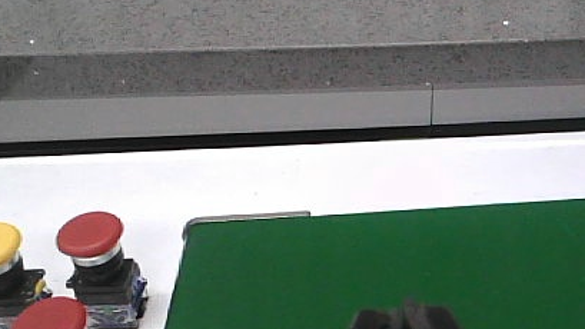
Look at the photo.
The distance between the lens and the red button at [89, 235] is 422 mm.
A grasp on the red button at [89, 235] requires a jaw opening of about 35 mm.
